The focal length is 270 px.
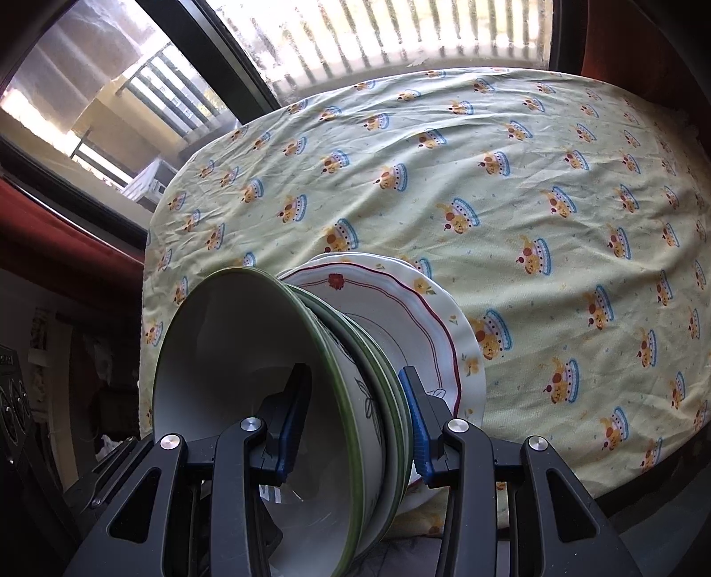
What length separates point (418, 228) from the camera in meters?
0.24

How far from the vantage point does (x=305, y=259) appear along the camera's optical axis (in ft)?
0.87

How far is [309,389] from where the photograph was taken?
108 mm

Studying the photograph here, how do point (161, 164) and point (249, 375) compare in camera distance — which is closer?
point (249, 375)

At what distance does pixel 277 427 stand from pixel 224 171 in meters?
0.42

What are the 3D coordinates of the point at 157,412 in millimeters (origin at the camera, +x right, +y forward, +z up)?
(-106, 111, -58)

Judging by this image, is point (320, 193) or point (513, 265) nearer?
point (513, 265)

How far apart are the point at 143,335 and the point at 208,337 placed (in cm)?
30.9

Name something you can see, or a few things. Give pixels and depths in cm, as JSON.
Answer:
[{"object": "plates", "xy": [413, 320], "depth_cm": 17.5}, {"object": "bowls", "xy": [235, 370], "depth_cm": 13.2}]

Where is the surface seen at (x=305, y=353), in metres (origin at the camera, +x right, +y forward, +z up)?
(-0.021, 0.120, -0.022)

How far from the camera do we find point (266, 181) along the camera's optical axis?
321mm

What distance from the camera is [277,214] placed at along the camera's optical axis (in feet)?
0.99

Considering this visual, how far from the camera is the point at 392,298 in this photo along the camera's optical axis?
0.18 meters

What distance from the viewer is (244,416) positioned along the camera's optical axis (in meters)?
0.14

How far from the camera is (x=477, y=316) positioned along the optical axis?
0.21 metres

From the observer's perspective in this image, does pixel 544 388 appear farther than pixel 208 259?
No

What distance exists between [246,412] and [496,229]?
0.808 ft

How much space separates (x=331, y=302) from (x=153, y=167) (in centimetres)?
161.1
